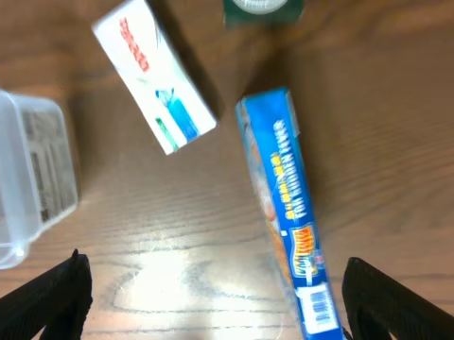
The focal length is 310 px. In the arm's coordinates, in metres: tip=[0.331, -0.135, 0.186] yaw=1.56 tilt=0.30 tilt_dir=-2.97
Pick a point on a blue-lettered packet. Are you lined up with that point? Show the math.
Blue-lettered packet: pixel (264, 110)
Going straight down, the gripper lands at: (229, 177)
Offset right in the picture ~ 0.021 m
Offset up in the picture ~ 0.056 m
Picture right, in the arm's axes = (cos(yaw), sin(yaw)) = (cos(1.56), sin(1.56)) = (0.011, 1.000)
Picture up, in the arm's axes = (-sin(yaw), cos(yaw)) = (-1.000, 0.011)
Move = offset right * picture right + offset up * picture up = 0.021 * (0.011, 1.000) + 0.056 * (-1.000, 0.011) = (-0.056, 0.022) m
Goal = tip + move = (0.331, -0.135) + (-0.056, 0.022) = (0.275, -0.113) m
Distance to move = sqrt((-0.056)**2 + 0.022**2) = 0.060 m
Lined up (within 0.02 m)? 0.060 >= 0.02, so no
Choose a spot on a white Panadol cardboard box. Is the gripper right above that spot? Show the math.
White Panadol cardboard box: pixel (131, 38)
Going straight down, the gripper lands at: (229, 177)
Offset right in the picture ~ -0.079 m
Offset up in the picture ~ 0.118 m
Picture right, in the arm's axes = (cos(yaw), sin(yaw)) = (cos(1.56), sin(1.56)) = (0.011, 1.000)
Picture up, in the arm's axes = (-sin(yaw), cos(yaw)) = (-1.000, 0.011)
Move = offset right * picture right + offset up * picture up = -0.079 * (0.011, 1.000) + 0.118 * (-1.000, 0.011) = (-0.119, -0.078) m
Goal = tip + move = (0.331, -0.135) + (-0.119, -0.078) = (0.212, -0.213) m
Distance to move = sqrt((-0.119)**2 + (-0.078)**2) = 0.142 m
Lined up (within 0.02 m)? 0.142 >= 0.02, so no
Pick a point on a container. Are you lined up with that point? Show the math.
Container: pixel (26, 179)
Going straight down, the gripper lands at: (229, 177)
Offset right in the picture ~ -0.141 m
Offset up in the picture ~ 0.009 m
Picture right, in the arm's axes = (cos(yaw), sin(yaw)) = (cos(1.56), sin(1.56)) = (0.011, 1.000)
Picture up, in the arm's axes = (-sin(yaw), cos(yaw)) = (-1.000, 0.011)
Move = offset right * picture right + offset up * picture up = -0.141 * (0.011, 1.000) + 0.009 * (-1.000, 0.011) = (-0.011, -0.141) m
Goal = tip + move = (0.331, -0.135) + (-0.011, -0.141) = (0.320, -0.276) m
Distance to move = sqrt((-0.011)**2 + (-0.141)**2) = 0.141 m
Lined up (within 0.02 m)? 0.141 >= 0.02, so no
